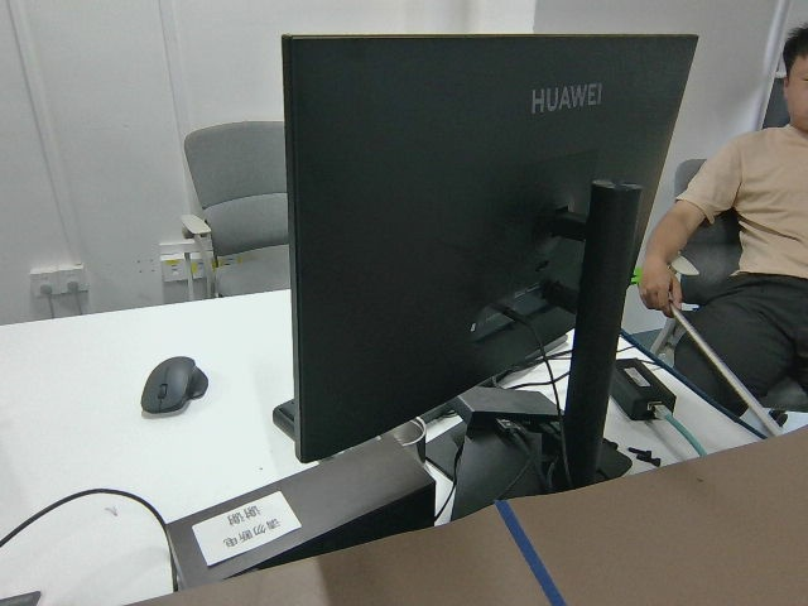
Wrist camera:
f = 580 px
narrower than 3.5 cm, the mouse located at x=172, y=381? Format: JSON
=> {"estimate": false}
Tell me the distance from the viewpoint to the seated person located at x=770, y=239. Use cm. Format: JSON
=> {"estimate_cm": 148.1}
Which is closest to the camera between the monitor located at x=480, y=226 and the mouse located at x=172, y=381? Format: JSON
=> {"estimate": "monitor"}
